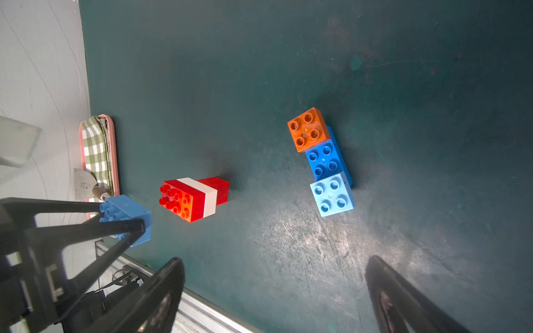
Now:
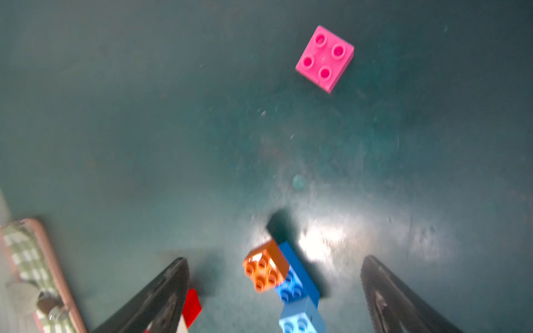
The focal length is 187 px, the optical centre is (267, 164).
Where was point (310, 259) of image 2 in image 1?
[350, 146]
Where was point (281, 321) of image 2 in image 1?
[312, 184]
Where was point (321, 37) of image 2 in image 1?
out of view
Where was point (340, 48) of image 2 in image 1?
out of view
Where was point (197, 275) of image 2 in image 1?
[232, 167]
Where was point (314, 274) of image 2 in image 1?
[350, 162]
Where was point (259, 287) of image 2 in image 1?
[300, 143]
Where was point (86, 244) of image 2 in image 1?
[142, 140]
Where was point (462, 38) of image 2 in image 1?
out of view
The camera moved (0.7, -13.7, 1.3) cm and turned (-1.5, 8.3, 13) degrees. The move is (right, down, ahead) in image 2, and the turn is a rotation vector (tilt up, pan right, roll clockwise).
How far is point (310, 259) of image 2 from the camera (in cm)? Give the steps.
Match in image 1: (350, 146)
Lens distortion: small, but non-square pixels can throw off triangulation
Depth by eye ≈ 20.1 cm
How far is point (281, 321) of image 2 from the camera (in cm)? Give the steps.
Match in image 1: (312, 184)
Lens distortion: small, but non-square pixels can throw off triangulation
Depth by eye ≈ 18.0 cm
